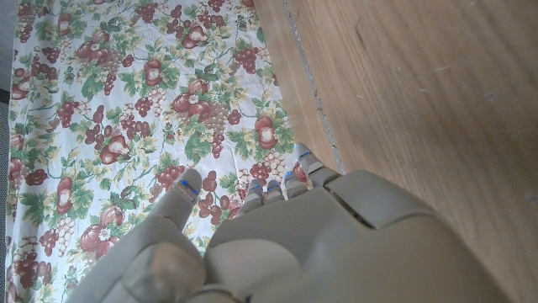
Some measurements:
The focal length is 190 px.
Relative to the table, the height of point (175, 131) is 338 millimeters.
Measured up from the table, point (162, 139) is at 379 millimeters.
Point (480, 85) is 0 millimeters above the table.
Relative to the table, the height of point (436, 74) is 0 millimeters.
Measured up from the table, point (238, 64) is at 104 millimeters.
